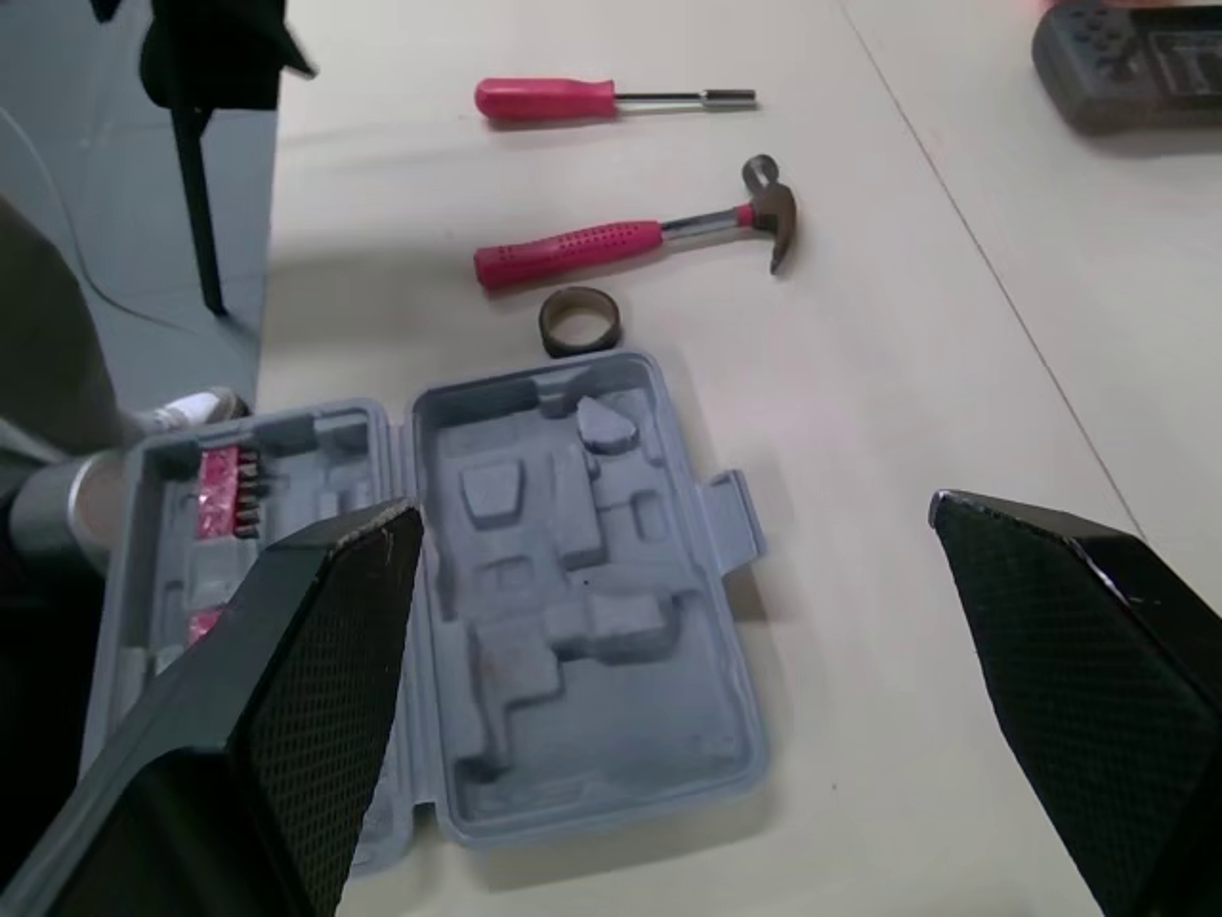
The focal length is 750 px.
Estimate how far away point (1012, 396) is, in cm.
35.8
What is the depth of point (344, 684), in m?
0.07
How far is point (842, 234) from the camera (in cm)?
41.4
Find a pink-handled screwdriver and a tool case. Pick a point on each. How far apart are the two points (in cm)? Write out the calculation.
Pink-handled screwdriver: pixel (506, 100), depth ≈ 45.9 cm
Tool case: pixel (575, 688), depth ≈ 29.1 cm
Difference in the image plane ≈ 31.4 cm
Depth difference = 45.9 - 29.1 = 16.8 cm
Total distance = √(difference in the image plane² + depth difference²) = √(31.4² + 16.8²) = 35.6 cm
